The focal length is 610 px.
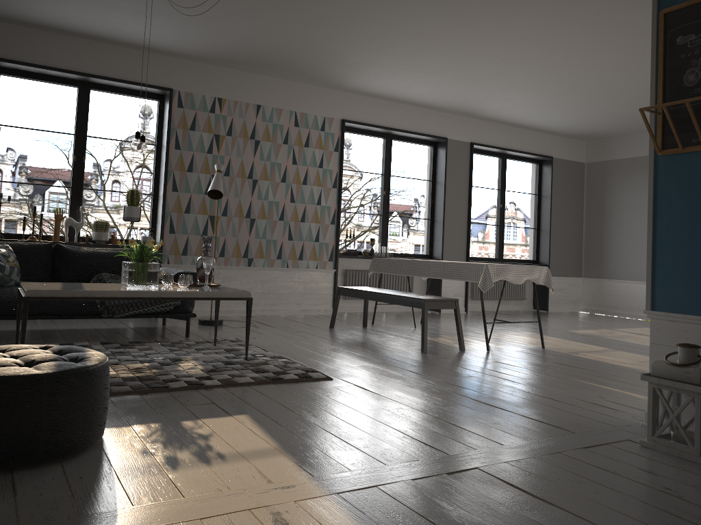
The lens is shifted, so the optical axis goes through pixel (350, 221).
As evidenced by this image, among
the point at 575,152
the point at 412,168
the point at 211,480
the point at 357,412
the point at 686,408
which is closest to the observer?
the point at 211,480

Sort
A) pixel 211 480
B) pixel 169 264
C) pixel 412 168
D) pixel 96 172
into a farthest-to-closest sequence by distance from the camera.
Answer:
1. pixel 412 168
2. pixel 96 172
3. pixel 169 264
4. pixel 211 480

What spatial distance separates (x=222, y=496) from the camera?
6.49ft

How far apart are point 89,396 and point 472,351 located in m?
3.74

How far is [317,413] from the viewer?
307 centimetres

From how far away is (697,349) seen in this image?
8.92 feet

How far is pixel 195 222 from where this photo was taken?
281 inches

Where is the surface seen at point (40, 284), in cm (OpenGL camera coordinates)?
(-211, -43, -412)

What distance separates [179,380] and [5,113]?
116 feet

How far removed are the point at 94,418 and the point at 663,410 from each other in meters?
2.44

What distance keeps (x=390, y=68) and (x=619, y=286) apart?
18.7 ft

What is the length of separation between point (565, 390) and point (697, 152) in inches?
67.8

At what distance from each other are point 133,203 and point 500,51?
14.1 feet

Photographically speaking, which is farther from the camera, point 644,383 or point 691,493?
point 644,383

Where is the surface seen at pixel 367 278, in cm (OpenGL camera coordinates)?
(25, -81, -857)

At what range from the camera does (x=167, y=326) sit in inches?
239

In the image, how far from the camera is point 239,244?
7406 millimetres

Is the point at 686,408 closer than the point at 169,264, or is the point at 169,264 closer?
the point at 686,408

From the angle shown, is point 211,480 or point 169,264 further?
point 169,264

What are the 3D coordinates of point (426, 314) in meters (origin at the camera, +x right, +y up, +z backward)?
(0.65, -0.80, -5.23)

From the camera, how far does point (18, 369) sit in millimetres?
2187

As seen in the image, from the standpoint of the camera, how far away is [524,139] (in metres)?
9.97

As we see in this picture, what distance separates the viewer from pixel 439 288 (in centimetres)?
897
